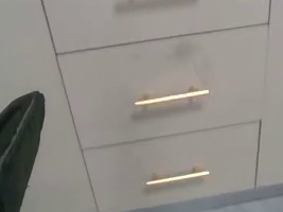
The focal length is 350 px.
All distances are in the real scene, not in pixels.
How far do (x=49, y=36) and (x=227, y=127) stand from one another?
41.8 cm

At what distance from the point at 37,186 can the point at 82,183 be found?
0.099 m

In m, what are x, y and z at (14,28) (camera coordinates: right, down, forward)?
(-0.216, -0.132, 0.600)

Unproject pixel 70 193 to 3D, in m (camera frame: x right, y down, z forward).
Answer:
(-0.163, 0.203, 0.807)

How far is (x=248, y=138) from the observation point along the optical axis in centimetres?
78.9

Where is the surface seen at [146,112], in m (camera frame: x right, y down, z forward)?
(0.012, 0.015, 0.718)

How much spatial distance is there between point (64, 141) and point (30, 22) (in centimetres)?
25.5

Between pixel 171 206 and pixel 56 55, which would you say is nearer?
pixel 56 55

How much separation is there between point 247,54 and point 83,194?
1.579ft

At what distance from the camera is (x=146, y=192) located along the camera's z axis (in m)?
0.832

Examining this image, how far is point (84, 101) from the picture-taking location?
2.252 ft

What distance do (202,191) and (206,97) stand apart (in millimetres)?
269

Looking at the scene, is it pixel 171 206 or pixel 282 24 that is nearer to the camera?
pixel 282 24

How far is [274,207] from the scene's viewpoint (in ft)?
3.035

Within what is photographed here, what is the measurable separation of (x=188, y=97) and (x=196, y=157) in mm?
169

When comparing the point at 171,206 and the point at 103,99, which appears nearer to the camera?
the point at 103,99

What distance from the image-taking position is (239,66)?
0.694 meters

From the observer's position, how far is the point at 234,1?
24.75 inches

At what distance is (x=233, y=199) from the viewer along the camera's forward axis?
0.946 metres

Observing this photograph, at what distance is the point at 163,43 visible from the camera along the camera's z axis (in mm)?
647

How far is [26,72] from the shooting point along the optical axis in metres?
0.644
